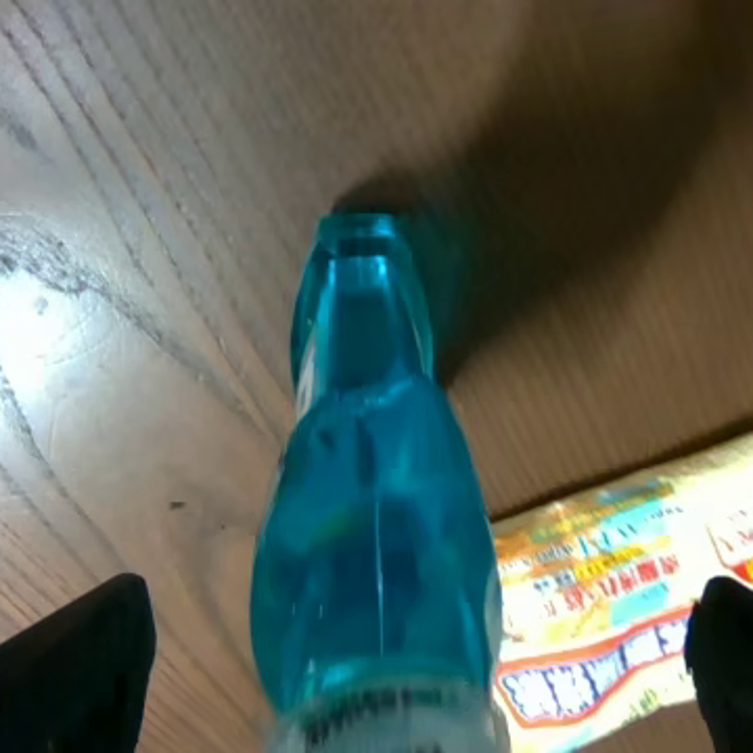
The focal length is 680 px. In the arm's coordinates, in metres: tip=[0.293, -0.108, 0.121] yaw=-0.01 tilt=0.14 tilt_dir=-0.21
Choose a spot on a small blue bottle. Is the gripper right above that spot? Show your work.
Small blue bottle: at (377, 584)
Spot straight below the gripper: (408, 617)
Offset right in the picture: about -0.004 m
Offset up in the picture: about 0.005 m
Picture right, in the arm's axes = (cos(yaw), sin(yaw)) = (cos(-0.01), sin(-0.01)) = (1.000, -0.010)
Picture up, in the arm's axes = (-sin(yaw), cos(yaw)) = (0.010, 1.000)
Move = offset right * picture right + offset up * picture up = -0.004 * (1.000, -0.010) + 0.005 * (0.010, 1.000) = (-0.004, 0.005) m
Goal = tip + move = (0.293, -0.108) + (-0.004, 0.005) = (0.289, -0.103) m
Distance to move = sqrt((-0.004)^2 + 0.005^2) = 0.006 m
Lined up (within 0.02 m)? 0.006 < 0.02, so yes
